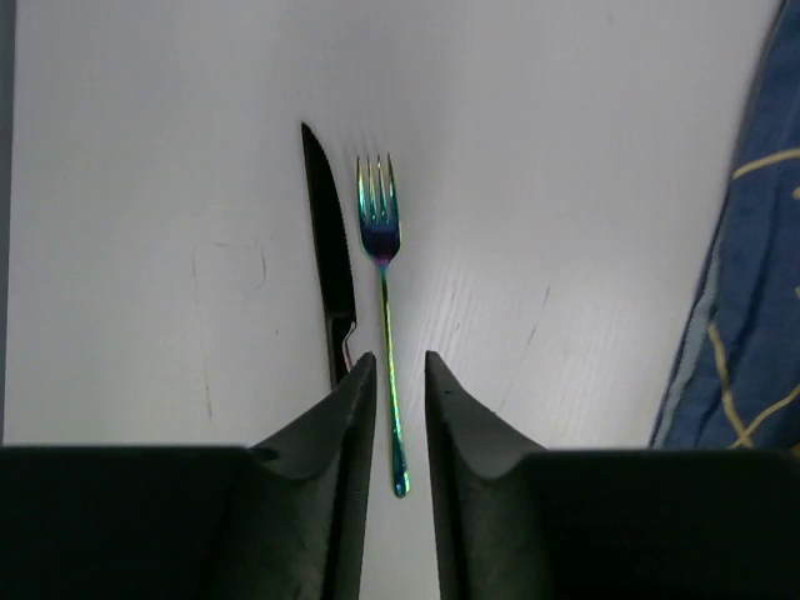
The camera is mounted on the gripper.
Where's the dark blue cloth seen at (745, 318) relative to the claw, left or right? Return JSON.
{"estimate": "right"}
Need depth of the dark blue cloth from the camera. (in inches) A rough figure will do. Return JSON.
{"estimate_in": 11}
